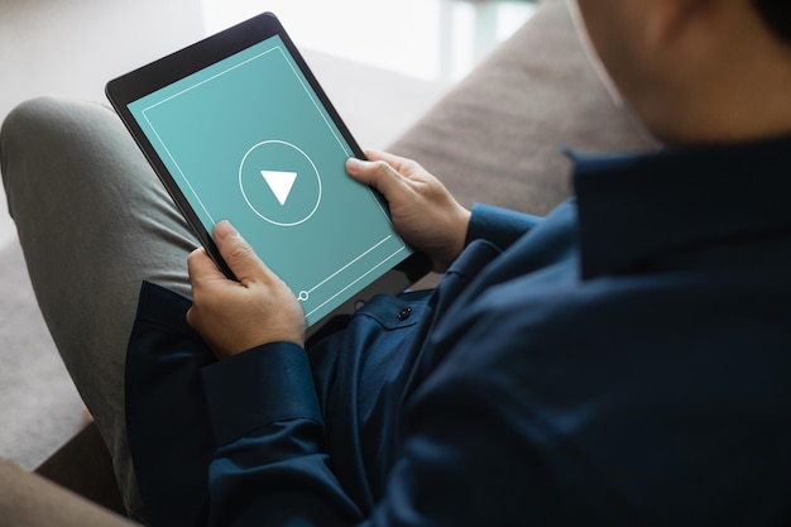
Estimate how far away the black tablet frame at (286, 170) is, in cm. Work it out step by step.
Endpoints: (180, 49), (342, 305)
True size ≈ 28.3 cm
Size in the image = √((342 − 180)² + (305 − 49)²) = 303 px
Focal length ≈ 900 px
Distance from the camera = focal length × true size / size in the image = 900 × 28.3 / 303 = 84.1 cm
